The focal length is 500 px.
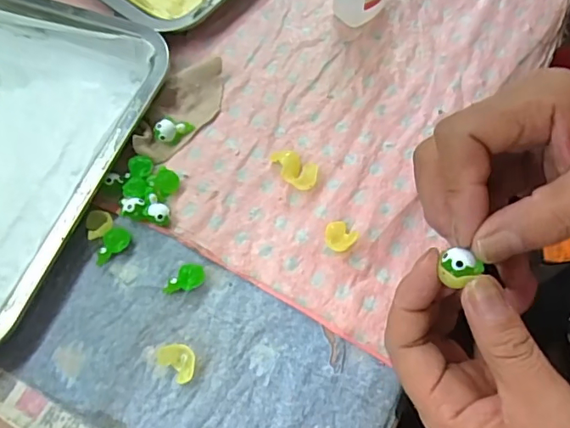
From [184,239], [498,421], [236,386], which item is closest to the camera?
[498,421]

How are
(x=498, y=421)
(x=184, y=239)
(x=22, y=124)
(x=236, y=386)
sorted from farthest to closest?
(x=22, y=124)
(x=184, y=239)
(x=236, y=386)
(x=498, y=421)

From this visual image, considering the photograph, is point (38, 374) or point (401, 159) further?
point (401, 159)

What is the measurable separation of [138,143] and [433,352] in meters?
0.231

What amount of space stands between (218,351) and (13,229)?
6.29 inches

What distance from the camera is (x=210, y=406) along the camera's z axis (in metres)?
0.286

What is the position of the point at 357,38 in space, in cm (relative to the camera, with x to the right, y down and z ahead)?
(5.6, -13.6, 39.2)

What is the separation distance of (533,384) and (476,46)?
0.871 feet

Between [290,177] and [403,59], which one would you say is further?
[403,59]

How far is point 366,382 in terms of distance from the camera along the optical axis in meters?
0.289

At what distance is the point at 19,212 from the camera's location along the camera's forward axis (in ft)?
1.104

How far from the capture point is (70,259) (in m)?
0.327

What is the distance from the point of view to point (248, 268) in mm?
320

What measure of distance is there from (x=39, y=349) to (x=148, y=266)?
0.081 metres

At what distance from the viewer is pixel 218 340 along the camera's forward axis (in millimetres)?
301

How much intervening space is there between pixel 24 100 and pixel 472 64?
13.25 inches

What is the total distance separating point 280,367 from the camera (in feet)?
0.962

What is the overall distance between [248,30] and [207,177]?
13.6 cm

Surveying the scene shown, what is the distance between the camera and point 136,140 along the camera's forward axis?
345 millimetres

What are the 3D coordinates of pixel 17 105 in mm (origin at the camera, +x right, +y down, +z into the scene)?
(-200, -81, 376)

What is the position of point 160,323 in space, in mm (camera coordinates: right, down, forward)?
(-75, 66, 306)

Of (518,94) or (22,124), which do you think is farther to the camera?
(22,124)

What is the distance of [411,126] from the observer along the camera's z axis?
0.356m
